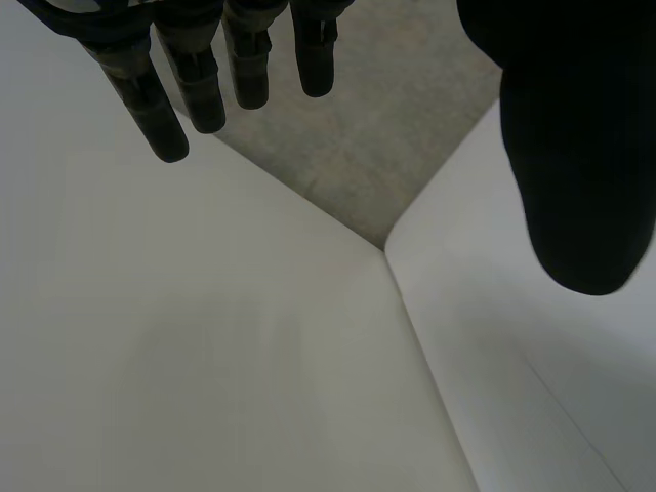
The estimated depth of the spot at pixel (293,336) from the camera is 27 cm.
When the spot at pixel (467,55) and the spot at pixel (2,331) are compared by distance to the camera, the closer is the spot at pixel (2,331).
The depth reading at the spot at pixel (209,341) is 21 cm.
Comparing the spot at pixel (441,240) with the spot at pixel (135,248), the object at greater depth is the spot at pixel (441,240).
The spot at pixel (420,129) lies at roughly 56 cm from the camera.
